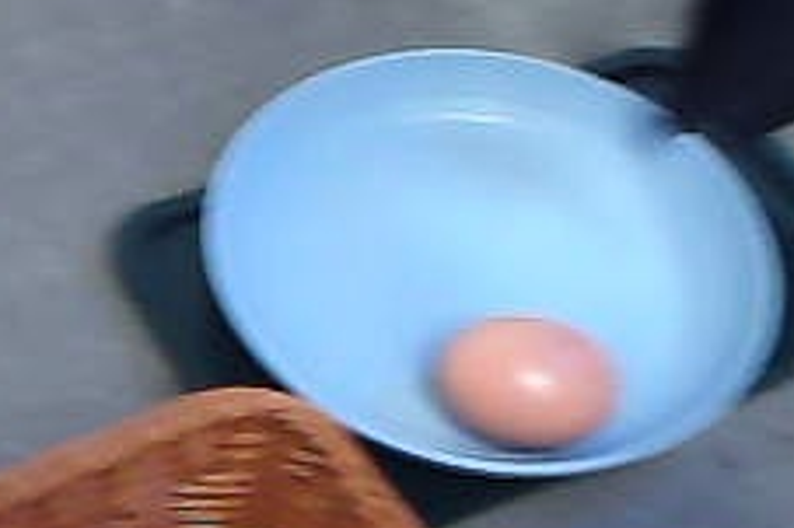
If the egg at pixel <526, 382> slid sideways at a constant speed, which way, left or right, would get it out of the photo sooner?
right
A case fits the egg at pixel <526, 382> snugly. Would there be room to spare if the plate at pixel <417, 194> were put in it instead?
no
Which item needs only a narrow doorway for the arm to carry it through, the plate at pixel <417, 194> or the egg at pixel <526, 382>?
the egg
